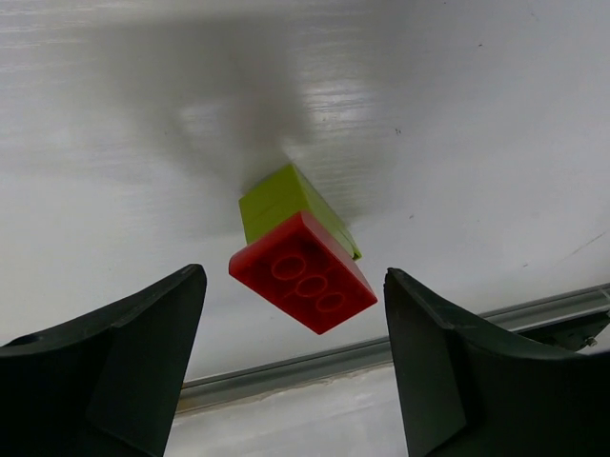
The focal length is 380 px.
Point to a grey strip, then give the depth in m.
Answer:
[315,364], 0.322 m

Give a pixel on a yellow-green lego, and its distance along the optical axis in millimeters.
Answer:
[283, 198], 159 millimeters

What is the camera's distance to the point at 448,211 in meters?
0.230

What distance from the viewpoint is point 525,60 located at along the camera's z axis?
171 mm

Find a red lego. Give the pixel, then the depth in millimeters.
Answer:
(303, 273), 141 millimeters

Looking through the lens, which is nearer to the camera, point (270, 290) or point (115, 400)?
point (115, 400)

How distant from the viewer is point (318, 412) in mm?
385

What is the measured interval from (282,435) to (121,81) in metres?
0.390

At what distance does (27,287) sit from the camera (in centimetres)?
18.7

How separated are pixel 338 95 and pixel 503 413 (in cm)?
13.4

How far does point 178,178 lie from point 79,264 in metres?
0.071

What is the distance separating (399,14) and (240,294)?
0.170 metres

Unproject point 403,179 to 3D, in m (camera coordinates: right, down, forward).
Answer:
(0.053, -0.028, 0.203)

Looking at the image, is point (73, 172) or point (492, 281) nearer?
point (73, 172)

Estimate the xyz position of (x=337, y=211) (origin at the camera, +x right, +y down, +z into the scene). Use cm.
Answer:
(1.8, -1.1, 20.6)

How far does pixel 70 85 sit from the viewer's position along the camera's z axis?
0.131 metres

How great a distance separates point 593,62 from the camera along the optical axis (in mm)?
182

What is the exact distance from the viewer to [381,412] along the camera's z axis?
43.5 centimetres

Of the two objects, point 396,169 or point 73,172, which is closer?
point 73,172

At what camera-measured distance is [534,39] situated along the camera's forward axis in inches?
6.49
